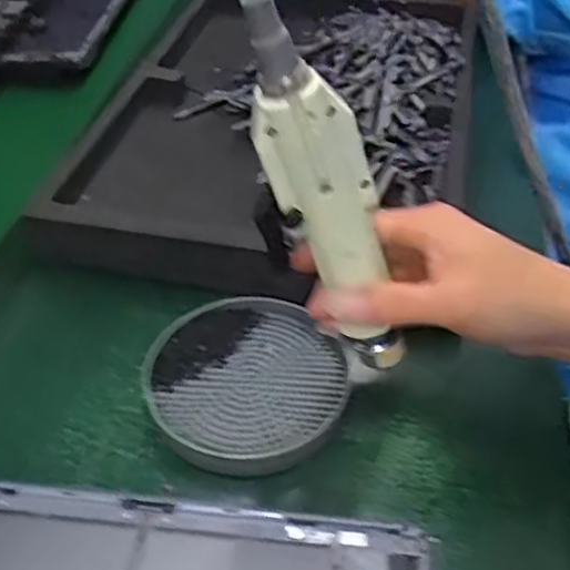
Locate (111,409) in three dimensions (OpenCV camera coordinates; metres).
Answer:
(-0.100, 0.072, 0.414)

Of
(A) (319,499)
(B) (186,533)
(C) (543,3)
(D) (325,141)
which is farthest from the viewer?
(C) (543,3)

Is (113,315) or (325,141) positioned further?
(113,315)

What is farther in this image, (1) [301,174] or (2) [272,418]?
(2) [272,418]

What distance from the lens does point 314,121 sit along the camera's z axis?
289mm

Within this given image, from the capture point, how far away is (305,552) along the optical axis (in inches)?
12.76

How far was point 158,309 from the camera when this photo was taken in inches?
18.75

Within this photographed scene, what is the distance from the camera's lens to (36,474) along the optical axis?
0.385 meters

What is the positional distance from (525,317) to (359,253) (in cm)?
8.0

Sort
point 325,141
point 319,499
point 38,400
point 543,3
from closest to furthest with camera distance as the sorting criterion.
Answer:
point 325,141 < point 319,499 < point 38,400 < point 543,3

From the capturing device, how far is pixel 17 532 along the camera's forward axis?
1.085ft

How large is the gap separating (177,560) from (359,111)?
372 mm

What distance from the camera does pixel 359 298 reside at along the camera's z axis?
346mm

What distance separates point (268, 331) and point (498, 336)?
5.91 inches

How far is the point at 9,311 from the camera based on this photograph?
18.40 inches

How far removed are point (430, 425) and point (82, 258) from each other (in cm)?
25.3

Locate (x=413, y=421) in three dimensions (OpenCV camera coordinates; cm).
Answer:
(7.1, 7.6, 40.4)

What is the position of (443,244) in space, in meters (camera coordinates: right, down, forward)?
(0.076, -0.020, 0.345)

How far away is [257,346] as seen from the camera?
0.433 metres

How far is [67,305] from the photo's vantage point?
0.473 metres

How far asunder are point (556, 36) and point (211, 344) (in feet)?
1.654

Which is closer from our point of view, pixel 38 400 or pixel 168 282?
pixel 38 400
